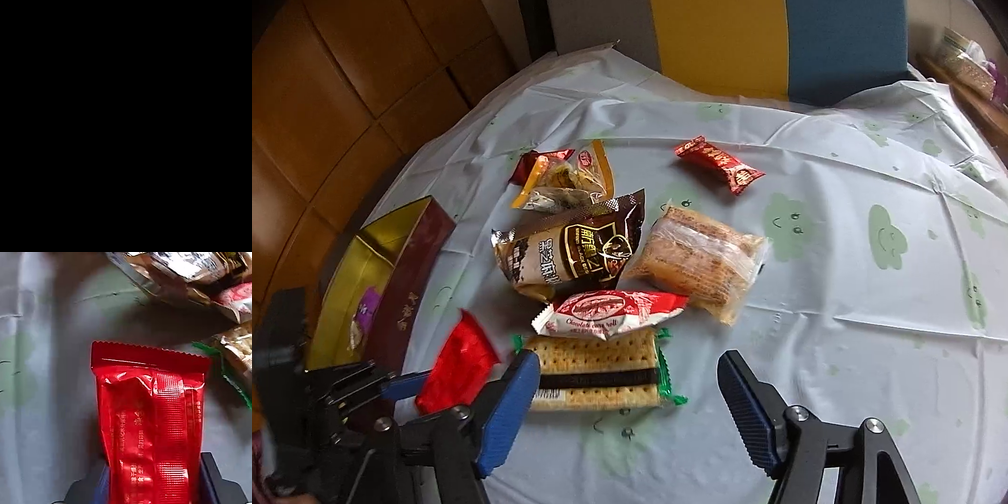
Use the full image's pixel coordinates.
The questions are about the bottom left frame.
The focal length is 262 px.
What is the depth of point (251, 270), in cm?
19.6
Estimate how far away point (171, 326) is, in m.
0.177
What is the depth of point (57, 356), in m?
0.161
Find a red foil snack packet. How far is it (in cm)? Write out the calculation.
Pixel: (153, 431)
Edge pixels: (105, 457), (200, 456)
Size in the image = sqrt((200 - 105)^2 + (457 - 456)^2) = 95 px
Physical size ≈ 4.1 cm
Distance = focal length * physical size / size in the image = 262 * 4.1 / 95 = 11.3 cm
